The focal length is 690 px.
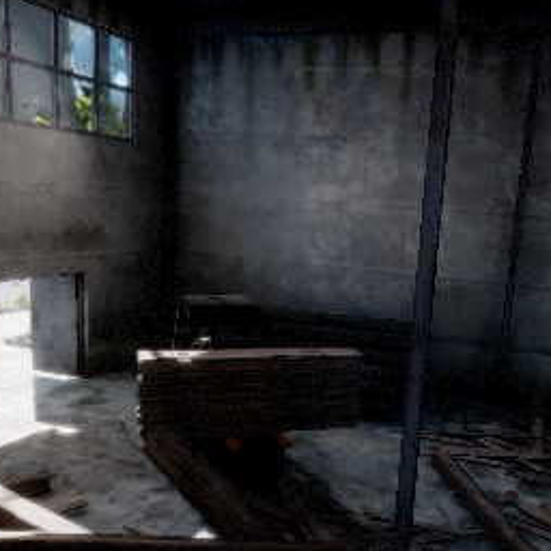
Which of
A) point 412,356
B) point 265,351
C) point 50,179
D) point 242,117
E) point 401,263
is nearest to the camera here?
point 412,356

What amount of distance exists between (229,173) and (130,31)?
3.39 m

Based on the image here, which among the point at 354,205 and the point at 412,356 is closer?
the point at 412,356

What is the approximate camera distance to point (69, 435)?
11117 mm

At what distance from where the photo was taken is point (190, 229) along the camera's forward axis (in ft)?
54.1

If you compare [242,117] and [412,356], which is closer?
[412,356]

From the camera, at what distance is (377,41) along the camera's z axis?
563 inches

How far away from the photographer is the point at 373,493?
915 cm

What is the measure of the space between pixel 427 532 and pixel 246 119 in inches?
405

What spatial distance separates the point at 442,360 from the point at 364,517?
6537 millimetres

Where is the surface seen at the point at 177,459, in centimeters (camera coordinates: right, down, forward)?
(-74, 145, 532)

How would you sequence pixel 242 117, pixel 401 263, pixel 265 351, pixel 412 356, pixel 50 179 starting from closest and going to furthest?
pixel 412 356 < pixel 265 351 < pixel 50 179 < pixel 401 263 < pixel 242 117

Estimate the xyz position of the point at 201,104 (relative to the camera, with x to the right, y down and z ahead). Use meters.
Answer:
(-1.54, -3.69, 16.10)

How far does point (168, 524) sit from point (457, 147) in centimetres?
925

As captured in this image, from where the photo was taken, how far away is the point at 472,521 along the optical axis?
836cm

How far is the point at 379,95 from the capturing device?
14.4m

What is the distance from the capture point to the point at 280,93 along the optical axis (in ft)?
50.1

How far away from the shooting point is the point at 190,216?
16.5 m

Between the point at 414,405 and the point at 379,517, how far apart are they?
2880 millimetres

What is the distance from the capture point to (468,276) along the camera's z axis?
13.8m

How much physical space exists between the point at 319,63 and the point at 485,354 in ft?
22.7

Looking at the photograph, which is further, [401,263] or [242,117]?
[242,117]

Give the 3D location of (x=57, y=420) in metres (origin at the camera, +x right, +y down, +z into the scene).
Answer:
(-3.61, 2.51, 11.83)
